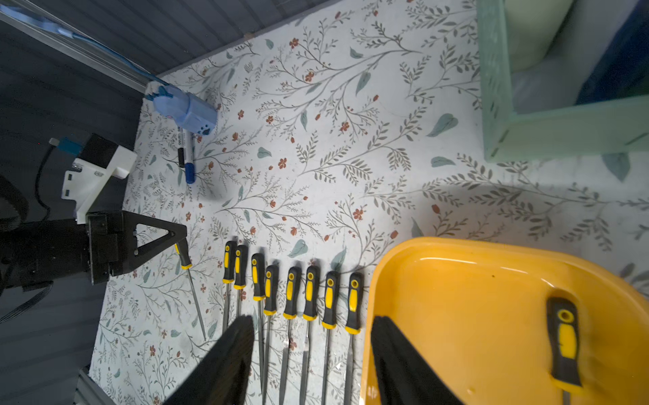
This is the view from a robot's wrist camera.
In which lateral direction, left or right, does the slim black-and-yellow-handled steel file near (562, 309) sit relative to the gripper?
right
Along the approach vector, what's the offset from the TCP to the slim black-and-yellow-handled steel file near (562, 309)?
63 mm
